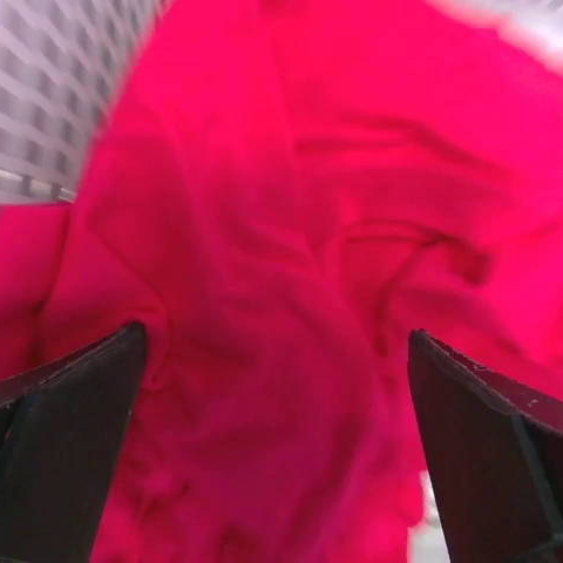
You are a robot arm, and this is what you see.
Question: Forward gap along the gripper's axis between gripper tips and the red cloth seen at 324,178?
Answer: Approximately 48 millimeters.

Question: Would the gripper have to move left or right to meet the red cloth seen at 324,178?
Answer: My answer: right.

